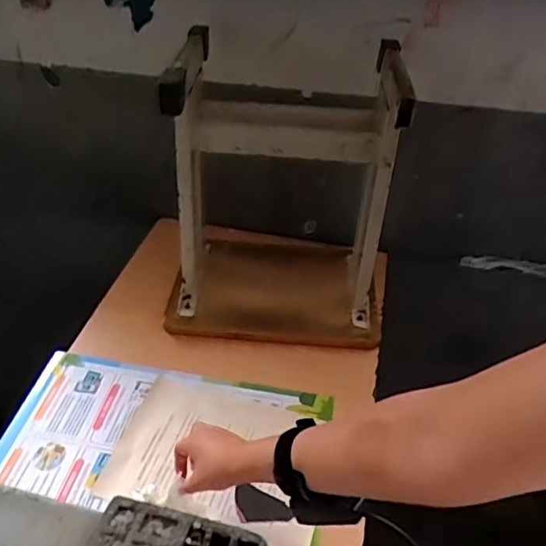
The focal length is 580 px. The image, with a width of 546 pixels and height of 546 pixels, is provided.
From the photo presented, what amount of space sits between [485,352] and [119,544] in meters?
1.058

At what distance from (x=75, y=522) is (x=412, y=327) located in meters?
1.003

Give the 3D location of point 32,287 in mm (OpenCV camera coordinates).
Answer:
(-586, 34, 1412)

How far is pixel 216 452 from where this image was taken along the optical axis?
0.599 meters

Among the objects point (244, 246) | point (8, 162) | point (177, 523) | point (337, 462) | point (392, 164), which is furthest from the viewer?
point (8, 162)

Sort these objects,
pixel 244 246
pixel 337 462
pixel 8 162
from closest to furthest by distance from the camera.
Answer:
pixel 337 462
pixel 244 246
pixel 8 162

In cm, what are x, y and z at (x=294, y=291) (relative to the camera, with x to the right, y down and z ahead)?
(3.6, 3.0, 93.7)

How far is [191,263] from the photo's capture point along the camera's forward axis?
897mm

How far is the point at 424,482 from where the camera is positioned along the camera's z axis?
1.297 feet

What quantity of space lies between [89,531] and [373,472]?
10.50 inches

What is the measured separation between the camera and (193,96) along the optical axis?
0.799 meters

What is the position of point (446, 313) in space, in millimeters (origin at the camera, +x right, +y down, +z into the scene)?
(343, 79, 1145)

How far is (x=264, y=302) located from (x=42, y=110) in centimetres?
58.0

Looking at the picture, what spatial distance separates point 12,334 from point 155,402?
85.2 centimetres

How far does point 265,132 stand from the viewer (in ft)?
2.508

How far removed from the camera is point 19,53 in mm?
1033

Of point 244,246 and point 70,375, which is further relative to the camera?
point 244,246

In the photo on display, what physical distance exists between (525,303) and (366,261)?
0.418 meters

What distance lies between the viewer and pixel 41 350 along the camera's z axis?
1516 millimetres

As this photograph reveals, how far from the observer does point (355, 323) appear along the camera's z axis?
2.947 ft

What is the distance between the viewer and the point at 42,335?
149.5cm

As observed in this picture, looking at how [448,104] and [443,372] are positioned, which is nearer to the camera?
[448,104]
